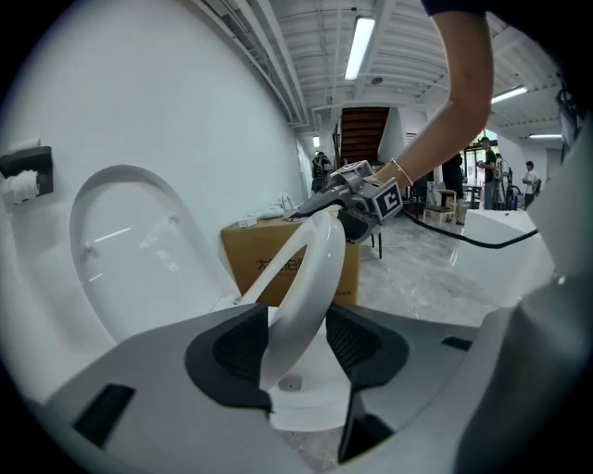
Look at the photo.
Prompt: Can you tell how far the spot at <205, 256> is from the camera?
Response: 424 mm, roughly.

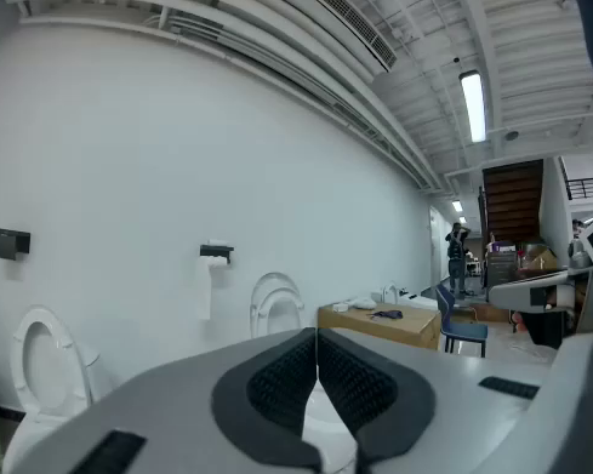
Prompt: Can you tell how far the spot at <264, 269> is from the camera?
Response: 1193 mm, roughly.

